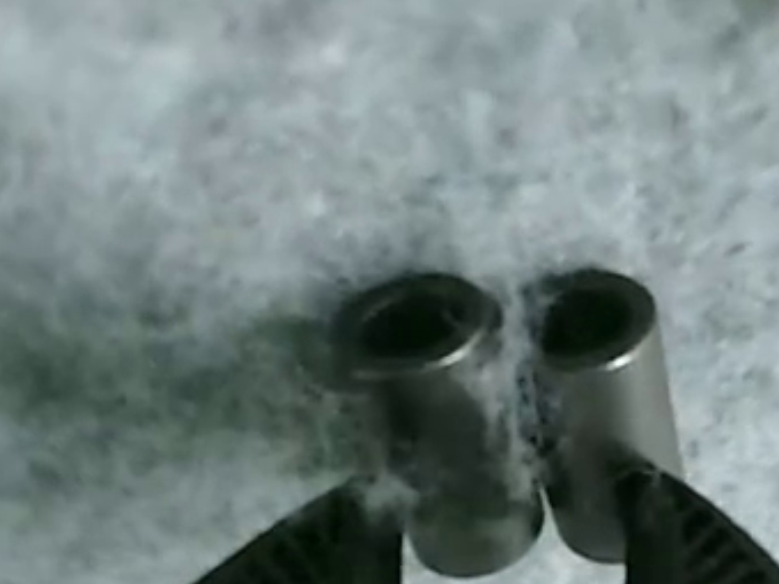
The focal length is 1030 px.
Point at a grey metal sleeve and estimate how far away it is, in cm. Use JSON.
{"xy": [419, 336], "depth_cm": 10.8}
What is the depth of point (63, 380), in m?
0.113
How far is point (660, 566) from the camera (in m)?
0.109
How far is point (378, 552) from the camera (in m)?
0.112
